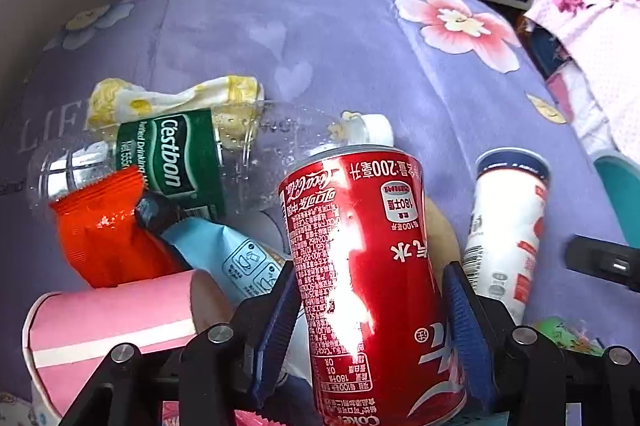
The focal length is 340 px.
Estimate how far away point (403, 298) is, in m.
0.101
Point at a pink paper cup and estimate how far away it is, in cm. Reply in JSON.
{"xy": [113, 324], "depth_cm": 8.9}
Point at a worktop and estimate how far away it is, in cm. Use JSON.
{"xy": [357, 59], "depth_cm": 30.0}
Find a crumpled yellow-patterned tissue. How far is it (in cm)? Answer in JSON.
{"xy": [169, 97], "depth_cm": 20.1}
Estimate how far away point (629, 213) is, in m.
0.449
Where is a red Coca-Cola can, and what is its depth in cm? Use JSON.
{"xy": [369, 285], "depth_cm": 10.1}
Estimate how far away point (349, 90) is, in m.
0.279
